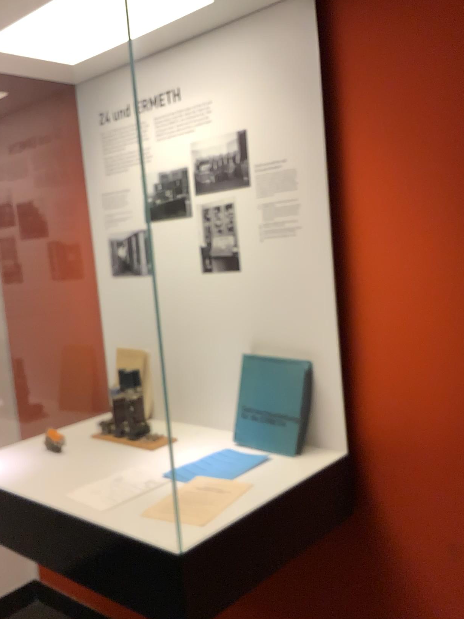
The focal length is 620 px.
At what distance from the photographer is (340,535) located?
158 centimetres

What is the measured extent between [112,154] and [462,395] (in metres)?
1.24

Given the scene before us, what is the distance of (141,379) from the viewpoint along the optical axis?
194 centimetres

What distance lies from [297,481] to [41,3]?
1176mm

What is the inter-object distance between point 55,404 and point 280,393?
45.9 inches

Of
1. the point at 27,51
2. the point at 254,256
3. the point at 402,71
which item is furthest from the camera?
the point at 27,51

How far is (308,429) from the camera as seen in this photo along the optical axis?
155 cm

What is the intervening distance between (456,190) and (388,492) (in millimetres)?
708

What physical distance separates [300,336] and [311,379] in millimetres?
109

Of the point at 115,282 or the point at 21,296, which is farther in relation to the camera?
the point at 21,296

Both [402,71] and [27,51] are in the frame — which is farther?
[27,51]

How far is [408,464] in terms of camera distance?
1.42 meters

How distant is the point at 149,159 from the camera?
5.93 ft

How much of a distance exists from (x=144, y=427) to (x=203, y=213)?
0.63 meters

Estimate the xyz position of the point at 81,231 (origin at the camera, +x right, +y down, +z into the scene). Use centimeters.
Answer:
(-52, -27, 213)

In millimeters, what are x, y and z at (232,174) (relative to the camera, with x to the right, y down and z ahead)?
(0, -358, 1622)

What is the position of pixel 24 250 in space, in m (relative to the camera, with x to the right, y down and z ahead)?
(-0.79, -0.22, 2.33)

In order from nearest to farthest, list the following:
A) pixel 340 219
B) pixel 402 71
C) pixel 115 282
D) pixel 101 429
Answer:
pixel 402 71 < pixel 340 219 < pixel 101 429 < pixel 115 282

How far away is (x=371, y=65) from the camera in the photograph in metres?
1.35

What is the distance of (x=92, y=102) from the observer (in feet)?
6.40

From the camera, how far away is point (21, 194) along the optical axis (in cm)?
215

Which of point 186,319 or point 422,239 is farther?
point 186,319

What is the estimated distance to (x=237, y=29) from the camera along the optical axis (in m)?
1.54
